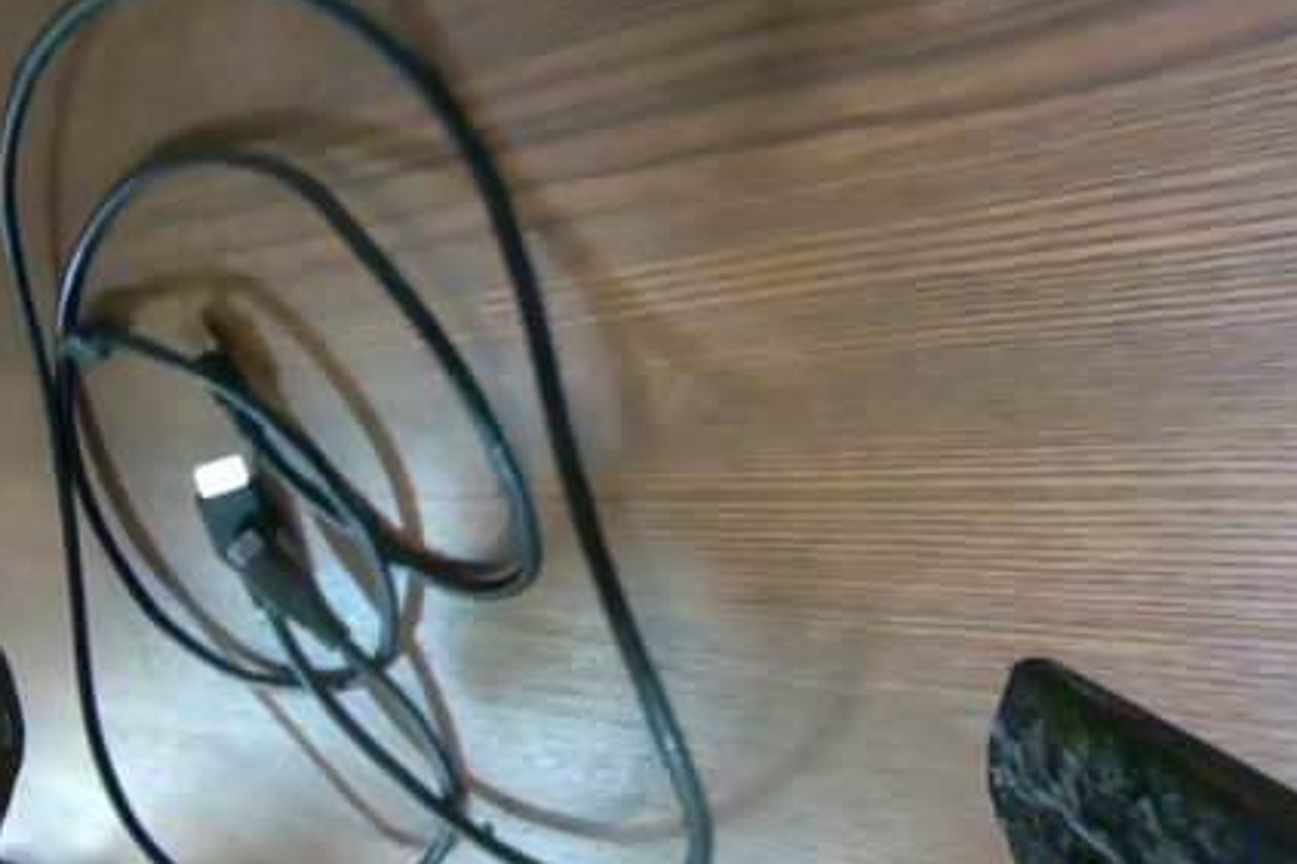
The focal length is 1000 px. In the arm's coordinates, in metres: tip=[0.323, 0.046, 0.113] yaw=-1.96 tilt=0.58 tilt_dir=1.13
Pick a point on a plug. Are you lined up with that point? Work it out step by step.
Plug: at (232, 518)
Spot straight below the gripper: (874, 312)
Offset right in the image ≈ -0.185 m
Offset up in the image ≈ -0.110 m
Image right, in the arm's axes = (cos(yaw), sin(yaw)) = (cos(-1.96), sin(-1.96)) = (-0.379, -0.925)
Image up, in the arm's axes = (-sin(yaw), cos(yaw)) = (0.925, -0.379)
Move = offset right · image right + offset up · image up = -0.185 · (-0.379, -0.925) + (-0.110) · (0.925, -0.379) = (-0.032, 0.213) m
Target = tip + move = (0.323, 0.046) + (-0.032, 0.213) = (0.291, 0.259) m
Distance to move = √((-0.032)² + 0.213²) = 0.215 m
Lined up (within 0.02 m)? 0.215 ≥ 0.02, so no
